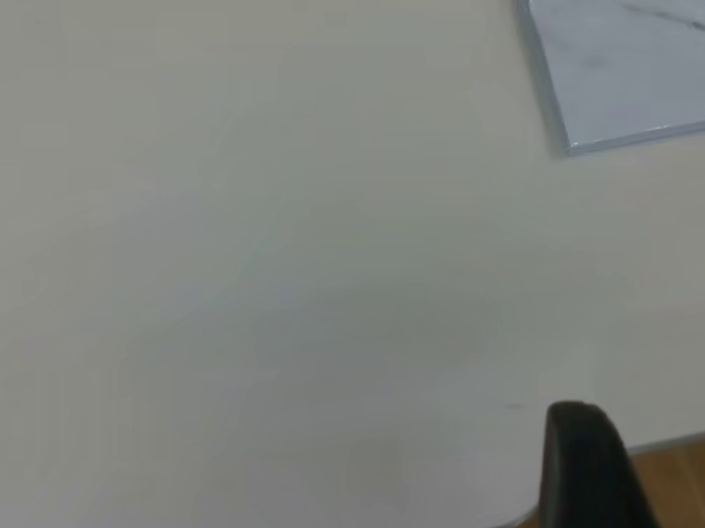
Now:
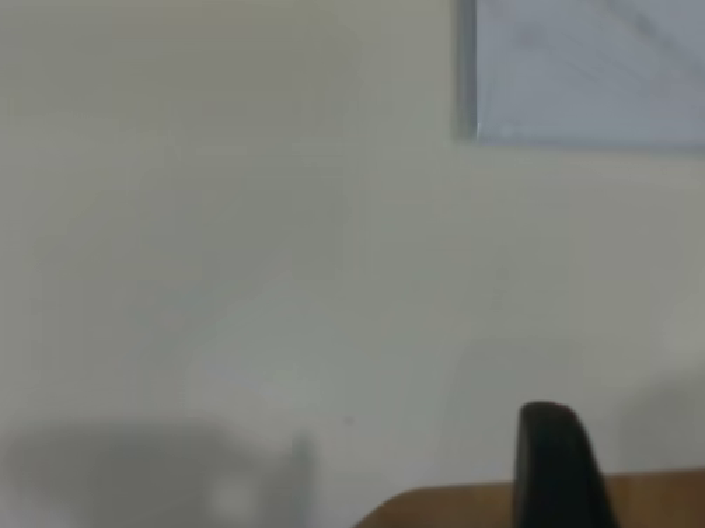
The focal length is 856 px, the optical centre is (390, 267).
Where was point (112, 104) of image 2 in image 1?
[273, 202]
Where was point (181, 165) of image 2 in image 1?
[332, 233]
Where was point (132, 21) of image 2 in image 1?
[277, 143]
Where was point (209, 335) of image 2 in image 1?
[380, 354]
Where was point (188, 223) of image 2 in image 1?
[346, 273]
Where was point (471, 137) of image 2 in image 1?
[563, 155]
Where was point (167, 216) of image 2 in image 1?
[329, 271]
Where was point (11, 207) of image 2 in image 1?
[214, 291]
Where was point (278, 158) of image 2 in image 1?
[405, 210]
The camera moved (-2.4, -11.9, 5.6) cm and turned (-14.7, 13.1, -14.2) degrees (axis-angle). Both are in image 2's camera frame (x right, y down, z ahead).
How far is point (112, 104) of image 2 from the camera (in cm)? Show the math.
Same point in image 1: (273, 202)
Lens distortion: small
With the camera's turn undone = (273, 202) rotated by (14.7, -13.1, 14.2) degrees = (102, -95)
Shift in y = -95 - 104 = -199 px
Pixels from centre = -95 - 267 = -362 px
Depth = (focal length · move down - pixels from centre · move ahead) / shift = (856 · (-11.9) - (-362) · 5.6) / (-199) = (-10186.4 - (-2027.2)) / (-199) = -8159.2 / (-199) = 41.0 cm
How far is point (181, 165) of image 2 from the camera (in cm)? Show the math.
Same point in image 1: (332, 233)
Lens distortion: small
With the camera's turn undone = (332, 233) rotated by (14.7, -13.1, 14.2) degrees = (162, -40)
Shift in y = -40 - 165 = -205 px
Pixels from centre = -40 - 267 = -307 px
Depth = (focal length · move down - pixels from centre · move ahead) / shift = (856 · (-11.9) - (-307) · 5.6) / (-205) = (-10186.4 - (-1719.2)) / (-205) = -8467.2 / (-205) = 41.3 cm
